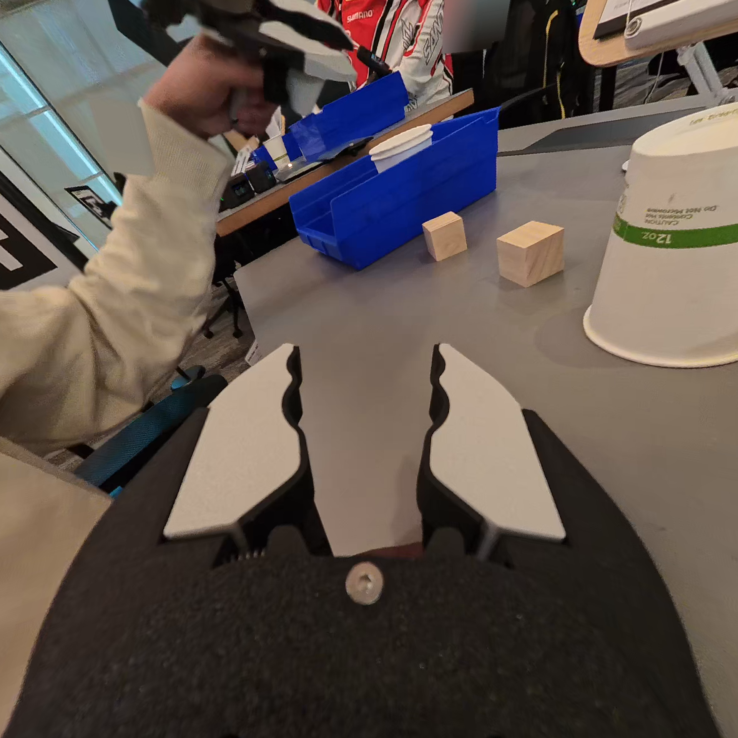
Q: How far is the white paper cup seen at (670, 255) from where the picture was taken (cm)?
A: 15.3 centimeters
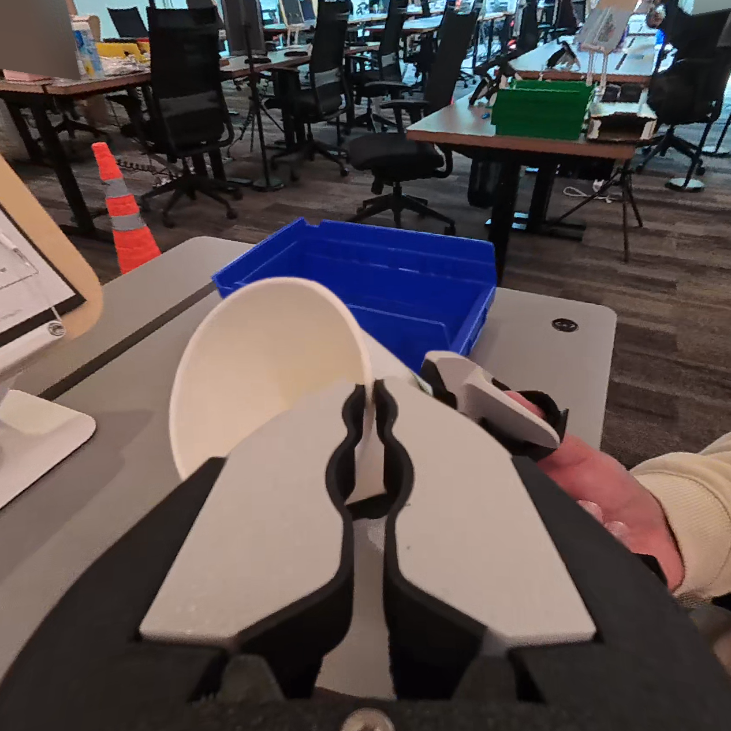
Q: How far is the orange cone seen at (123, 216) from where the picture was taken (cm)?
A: 182.4 centimeters
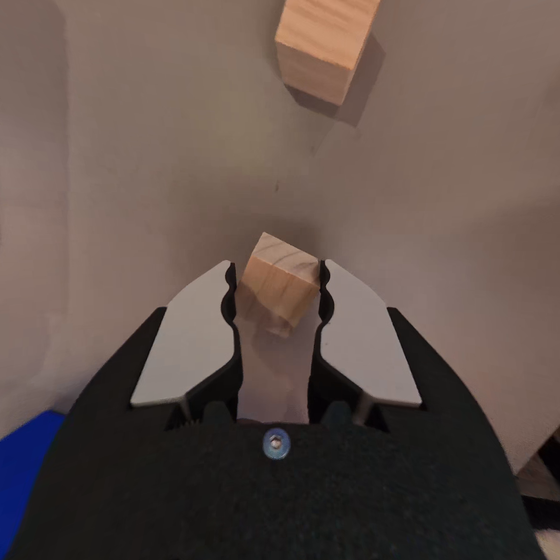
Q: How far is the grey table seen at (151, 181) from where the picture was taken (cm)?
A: 17.0 centimeters
